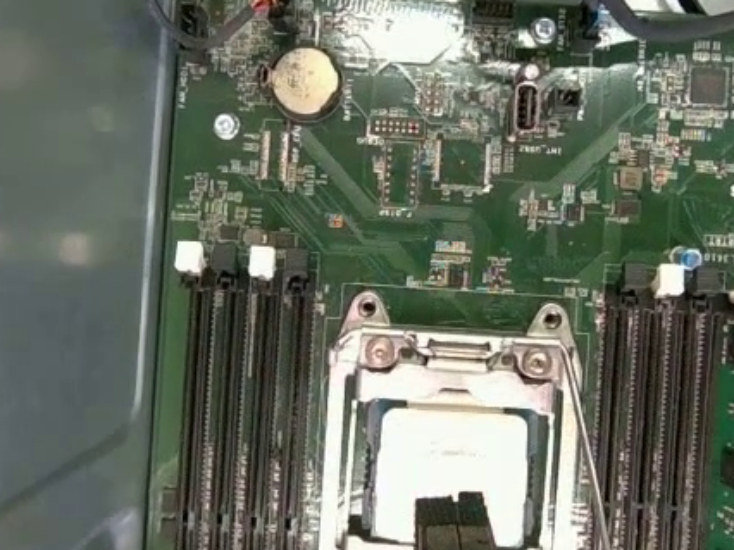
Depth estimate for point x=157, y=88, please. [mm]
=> 202 mm.
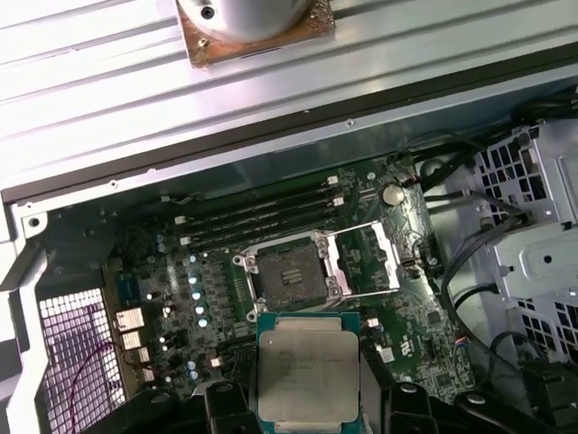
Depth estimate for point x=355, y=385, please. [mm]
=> 150 mm.
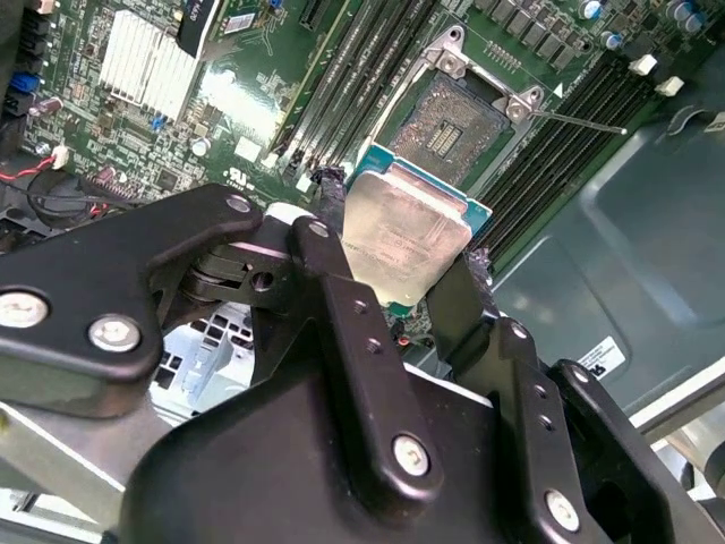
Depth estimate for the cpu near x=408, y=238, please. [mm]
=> 145 mm.
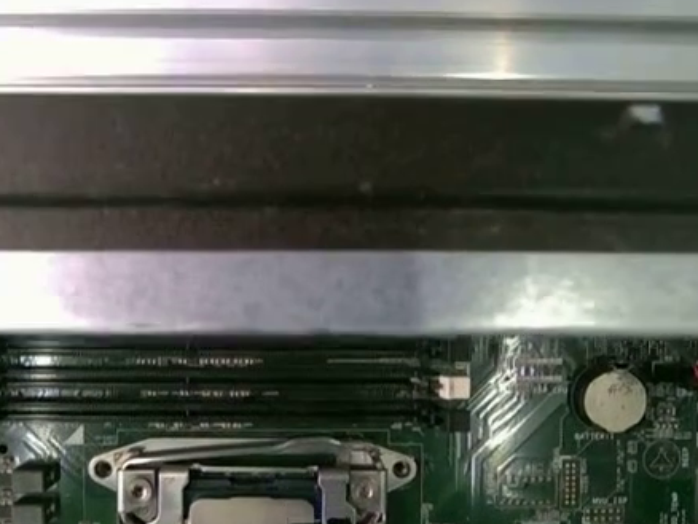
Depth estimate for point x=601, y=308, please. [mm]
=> 138 mm.
